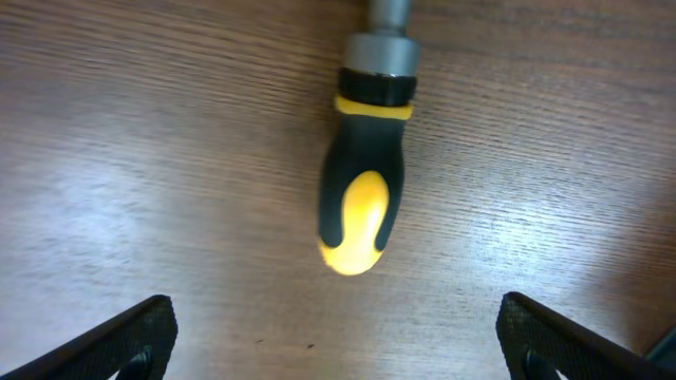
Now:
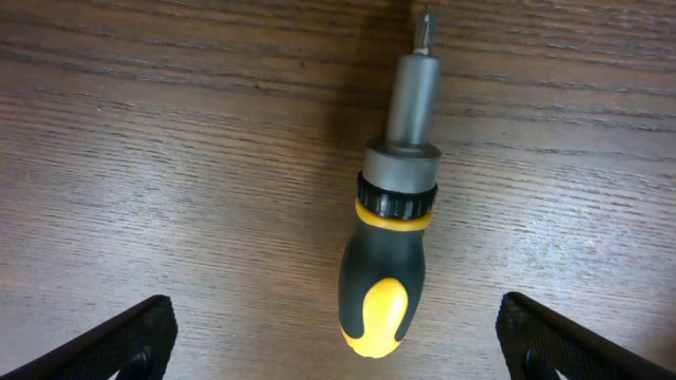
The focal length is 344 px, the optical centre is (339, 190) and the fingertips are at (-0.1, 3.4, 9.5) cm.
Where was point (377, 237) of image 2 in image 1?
[359, 127]
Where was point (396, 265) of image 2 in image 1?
[378, 156]
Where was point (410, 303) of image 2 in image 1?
[391, 202]
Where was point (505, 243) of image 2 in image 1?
[481, 160]
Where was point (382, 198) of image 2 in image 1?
[364, 84]
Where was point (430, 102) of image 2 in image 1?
out of view
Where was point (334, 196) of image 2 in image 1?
[313, 106]
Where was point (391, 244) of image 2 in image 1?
[373, 133]
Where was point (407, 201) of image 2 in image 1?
[389, 86]
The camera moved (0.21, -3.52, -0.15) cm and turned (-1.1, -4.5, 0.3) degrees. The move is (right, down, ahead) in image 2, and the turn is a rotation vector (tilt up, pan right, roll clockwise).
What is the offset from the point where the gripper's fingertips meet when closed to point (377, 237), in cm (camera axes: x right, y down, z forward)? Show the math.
Match in image 1: (359, 127)
Lens distortion: small
With the camera's turn undone = (359, 127) rotated by (1.1, 4.5, -0.3) degrees = (386, 119)
Parallax in y = 119 - 237 = -118 px
Pixels from centre = 119 - 190 = -71 px
Depth = (focal length * move down - pixels from centre * move ahead) / parallax = (344 * (-3.52) - (-71) * (-0.15)) / (-118) = (-1210.88 - 10.65) / (-118) = -1221.53 / (-118) = 10.4 cm
Right of the camera = (x - centre x) * depth / focal length = (377 - 339) * 10.4 / 344 = 1.1 cm
Down from the camera = (y - centre y) * depth / focal length = (237 - 190) * 10.4 / 344 = 1.4 cm
From the fingertips = (right, down, depth) - fingertips = (1.1, 1.4, 10.4) - (-0.1, 3.4, 9.5) = (1.2, -2.0, 0.9) cm
Between the fingers? no
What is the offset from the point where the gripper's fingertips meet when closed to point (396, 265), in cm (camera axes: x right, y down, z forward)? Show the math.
Match in image 1: (378, 156)
Lens distortion: small
With the camera's turn undone = (378, 156) rotated by (1.1, 4.5, -0.3) degrees = (406, 149)
Parallax in y = 149 - 265 = -116 px
Pixels from centre = 149 - 190 = -41 px
Depth = (focal length * move down - pixels from centre * move ahead) / parallax = (344 * (-3.52) - (-41) * (-0.15)) / (-116) = (-1210.88 - 6.15) / (-116) = -1217.03 / (-116) = 10.5 cm
Right of the camera = (x - centre x) * depth / focal length = (396 - 339) * 10.5 / 344 = 1.7 cm
Down from the camera = (y - centre y) * depth / focal length = (265 - 190) * 10.5 / 344 = 2.3 cm
From the fingertips = (right, down, depth) - fingertips = (1.7, 2.3, 10.5) - (-0.1, 3.4, 9.5) = (1.8, -1.1, 1.0) cm
Between the fingers? maybe
